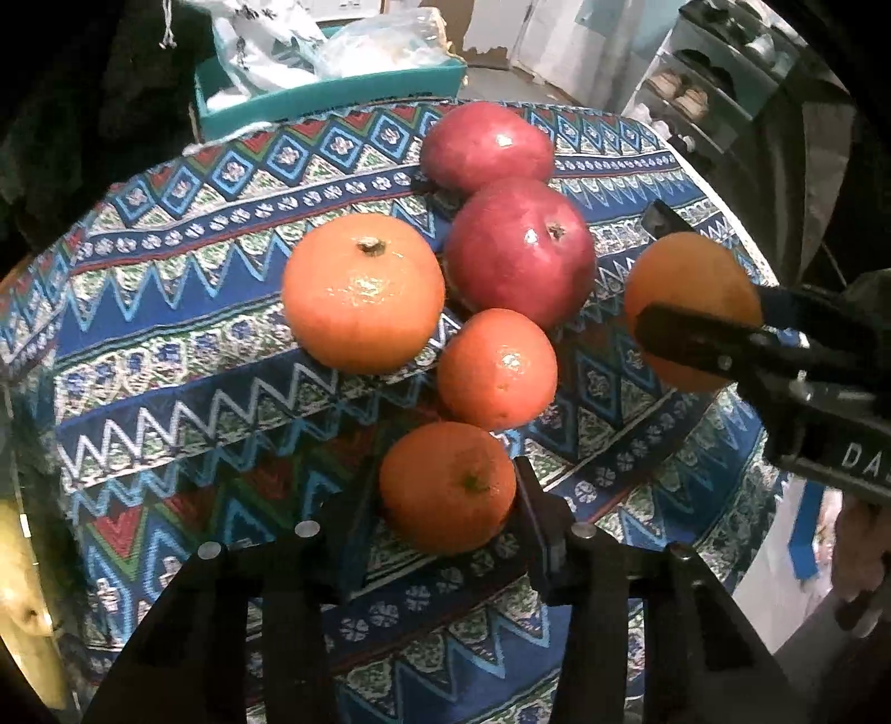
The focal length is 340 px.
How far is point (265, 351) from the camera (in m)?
0.131
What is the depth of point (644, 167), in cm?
27.2
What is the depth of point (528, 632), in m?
0.107
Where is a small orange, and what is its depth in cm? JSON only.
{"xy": [449, 496], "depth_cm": 9.0}
